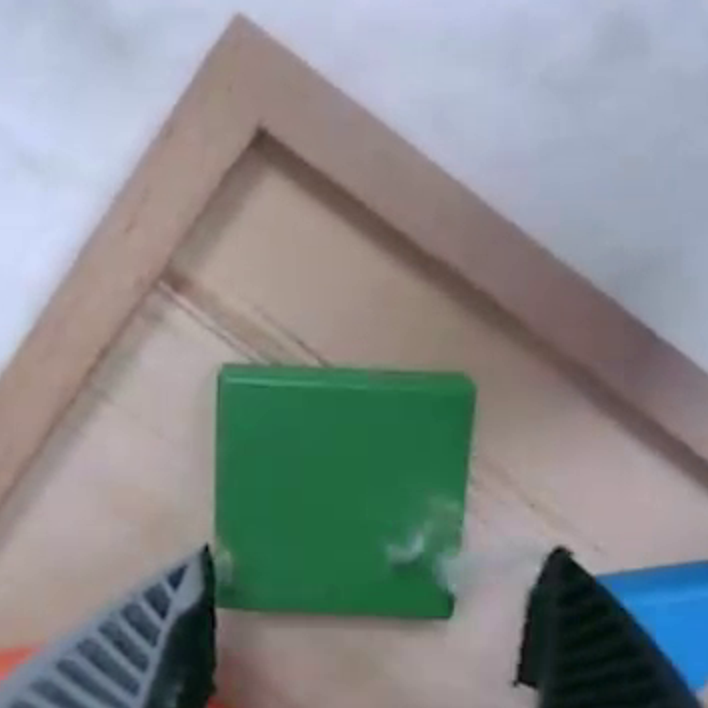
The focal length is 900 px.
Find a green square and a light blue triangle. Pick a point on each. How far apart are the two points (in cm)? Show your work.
Green square: at (341, 465), depth ≈ 13.2 cm
Light blue triangle: at (701, 609), depth ≈ 13.8 cm
Gap across the image ≈ 5.9 cm
Depth gap = 13.8 - 13.2 = 0.6 cm
Straight-line distance = √(gap across the image² + depth gap²) = √(5.9² + 0.6²) = 5.9 cm
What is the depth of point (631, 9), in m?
0.120
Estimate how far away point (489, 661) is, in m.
0.148
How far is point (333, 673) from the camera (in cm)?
15.0
